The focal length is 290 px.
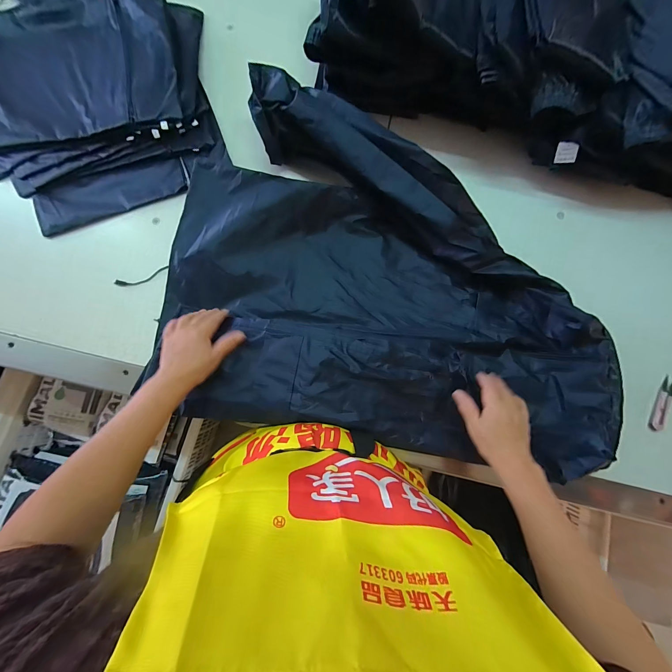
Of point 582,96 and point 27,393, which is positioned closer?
point 582,96

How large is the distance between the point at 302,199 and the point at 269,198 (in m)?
0.055

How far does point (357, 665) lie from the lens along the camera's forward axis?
0.451 feet

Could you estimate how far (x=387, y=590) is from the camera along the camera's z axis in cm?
18.0

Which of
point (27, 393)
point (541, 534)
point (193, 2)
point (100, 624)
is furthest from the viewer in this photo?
point (27, 393)

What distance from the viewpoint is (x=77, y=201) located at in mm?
500

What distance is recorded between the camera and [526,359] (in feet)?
1.580

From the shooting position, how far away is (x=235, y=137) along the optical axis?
0.539 meters

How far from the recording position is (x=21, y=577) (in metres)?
0.203

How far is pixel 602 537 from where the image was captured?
0.833 meters

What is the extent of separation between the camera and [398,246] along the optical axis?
1.672ft

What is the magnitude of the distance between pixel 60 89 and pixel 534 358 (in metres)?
0.966

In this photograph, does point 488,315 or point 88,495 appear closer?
point 88,495

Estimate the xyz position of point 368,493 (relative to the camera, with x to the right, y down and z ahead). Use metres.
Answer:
(0.028, 0.136, 0.246)

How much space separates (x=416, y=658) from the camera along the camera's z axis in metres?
0.151

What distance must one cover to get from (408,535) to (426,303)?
1.180 ft

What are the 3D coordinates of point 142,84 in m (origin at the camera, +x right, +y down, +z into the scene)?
(-0.342, -0.446, 0.505)

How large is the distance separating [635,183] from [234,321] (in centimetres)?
75.5

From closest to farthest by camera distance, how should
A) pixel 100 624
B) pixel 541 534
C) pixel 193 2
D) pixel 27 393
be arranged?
pixel 100 624 < pixel 541 534 < pixel 193 2 < pixel 27 393

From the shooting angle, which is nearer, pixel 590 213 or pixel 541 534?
pixel 541 534

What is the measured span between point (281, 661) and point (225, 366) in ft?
1.105

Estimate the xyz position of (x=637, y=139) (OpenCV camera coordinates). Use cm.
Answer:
(46.5, -30.4, 44.0)

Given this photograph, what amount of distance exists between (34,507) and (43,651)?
0.631ft
